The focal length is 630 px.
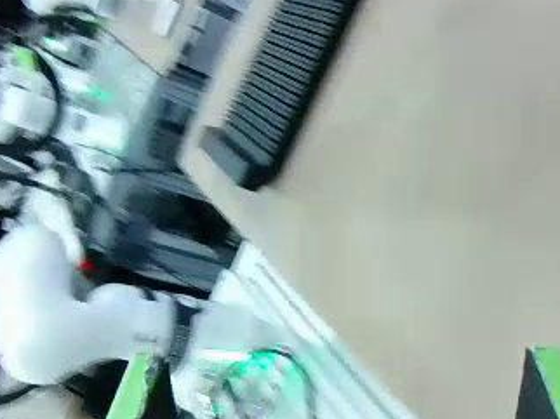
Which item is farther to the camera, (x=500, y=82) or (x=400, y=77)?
(x=400, y=77)

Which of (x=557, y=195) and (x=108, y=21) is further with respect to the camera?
(x=108, y=21)

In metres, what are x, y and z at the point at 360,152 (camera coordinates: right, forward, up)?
(0.085, 0.650, 0.060)

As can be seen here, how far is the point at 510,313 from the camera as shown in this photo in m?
0.44

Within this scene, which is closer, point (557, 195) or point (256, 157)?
point (557, 195)

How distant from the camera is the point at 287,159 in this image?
0.77 m

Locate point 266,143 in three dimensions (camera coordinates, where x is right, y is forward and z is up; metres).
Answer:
(-0.017, 0.774, 0.082)

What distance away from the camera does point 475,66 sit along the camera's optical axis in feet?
1.77

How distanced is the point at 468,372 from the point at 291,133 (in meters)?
0.39

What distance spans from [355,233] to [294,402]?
357mm

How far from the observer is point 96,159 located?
77.87 inches

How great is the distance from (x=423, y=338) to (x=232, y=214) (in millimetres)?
404

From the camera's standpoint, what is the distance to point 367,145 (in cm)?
64.5

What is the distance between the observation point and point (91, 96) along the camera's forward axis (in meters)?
2.54

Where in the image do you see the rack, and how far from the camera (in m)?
(315,4), 0.769 m

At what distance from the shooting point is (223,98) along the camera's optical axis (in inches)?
37.84

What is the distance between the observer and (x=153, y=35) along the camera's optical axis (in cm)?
196.4

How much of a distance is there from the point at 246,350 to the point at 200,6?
3.610 feet
